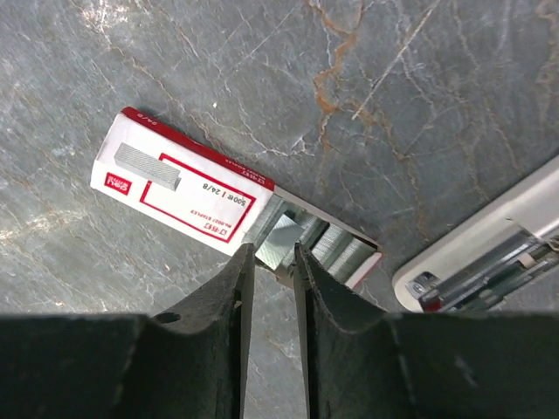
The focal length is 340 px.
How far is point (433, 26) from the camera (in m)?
0.12
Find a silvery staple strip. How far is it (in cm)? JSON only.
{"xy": [131, 159], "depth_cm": 13.4}
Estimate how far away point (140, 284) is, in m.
0.18
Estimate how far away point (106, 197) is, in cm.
16.3
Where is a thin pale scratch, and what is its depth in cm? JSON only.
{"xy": [396, 58], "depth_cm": 13.0}
